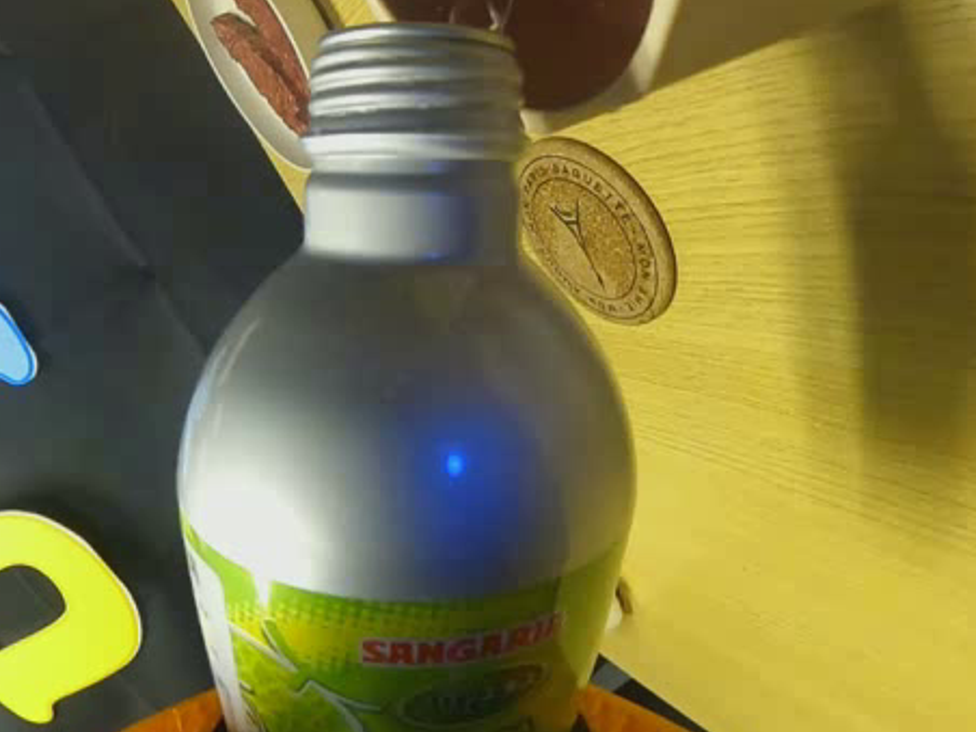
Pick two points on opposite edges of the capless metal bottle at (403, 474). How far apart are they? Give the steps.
Real size ≈ 5.9 cm
Opposite edges: (183, 506), (630, 442)
Size in pixels = √((630 − 183)² + (506 − 442)²) = 452 px
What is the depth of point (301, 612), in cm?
8.3
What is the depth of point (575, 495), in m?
0.08
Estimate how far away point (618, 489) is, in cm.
9.0
